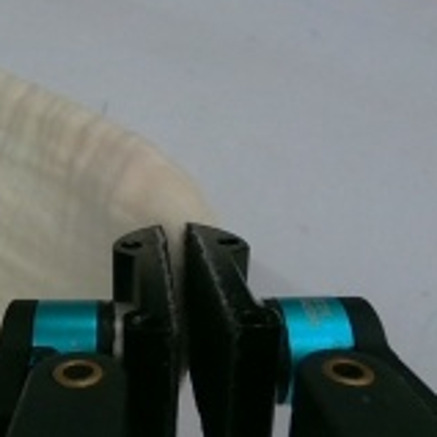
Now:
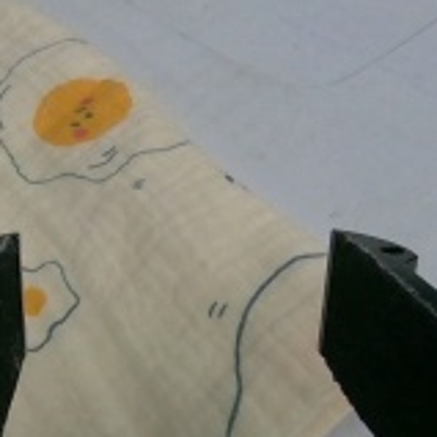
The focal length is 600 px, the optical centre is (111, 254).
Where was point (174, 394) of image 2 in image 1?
out of view
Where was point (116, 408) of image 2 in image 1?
out of view
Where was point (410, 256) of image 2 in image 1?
on the gripper
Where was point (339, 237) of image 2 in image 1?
on the gripper
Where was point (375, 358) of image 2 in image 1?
on the gripper
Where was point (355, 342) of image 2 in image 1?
on the gripper
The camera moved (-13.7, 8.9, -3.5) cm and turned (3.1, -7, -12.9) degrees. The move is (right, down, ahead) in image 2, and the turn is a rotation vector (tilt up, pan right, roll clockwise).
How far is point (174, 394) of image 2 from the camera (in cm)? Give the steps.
In image 1: out of view, so can't triangulate
Depth by eye: about 15.8 cm
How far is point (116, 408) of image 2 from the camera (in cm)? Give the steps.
In image 1: out of view, so can't triangulate
Depth by eye: about 16.1 cm
